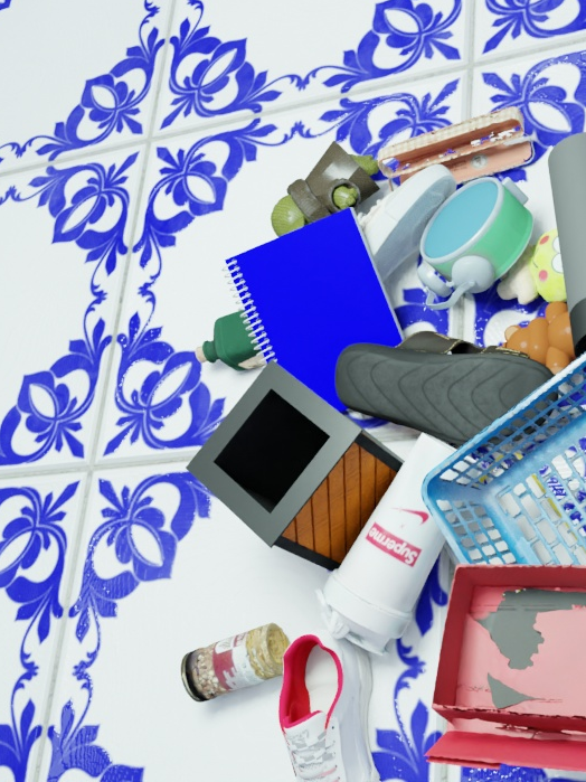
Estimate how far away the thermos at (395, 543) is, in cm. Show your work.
Edges: (447, 443), (349, 641)
Real size parallel to the image plane ≈ 22.4 cm
Apparent size = √((447 − 349)² + (641 − 443)²) = 221 px
Focal length ≈ 1030 px
Distance = focal length × real size / apparent size = 1030 × 22.4 / 221 = 104.4 cm
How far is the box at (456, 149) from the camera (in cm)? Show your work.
Edges: (386, 177), (529, 135)
Real size parallel to the image plane ≈ 17.8 cm
Apparent size = √((529 − 386)² + (177 − 135)²) = 149 px
Distance = focal length × real size / apparent size = 1030 × 17.8 / 149 = 123.0 cm
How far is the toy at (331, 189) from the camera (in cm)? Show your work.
Edges: (281, 236), (362, 156)
Real size parallel to the image plane ≈ 14.0 cm
Apparent size = √((362 − 281)² + (236 − 156)²) = 114 px
Distance = focal length × real size / apparent size = 1030 × 14.0 / 114 = 126.5 cm
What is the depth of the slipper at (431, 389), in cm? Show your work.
Edges: (338, 356), (524, 399)
Real size parallel to the image plane ≈ 20.6 cm
Apparent size = √((524 − 338)² + (399 − 356)²) = 191 px
Distance = focal length × real size / apparent size = 1030 × 20.6 / 191 = 111.1 cm
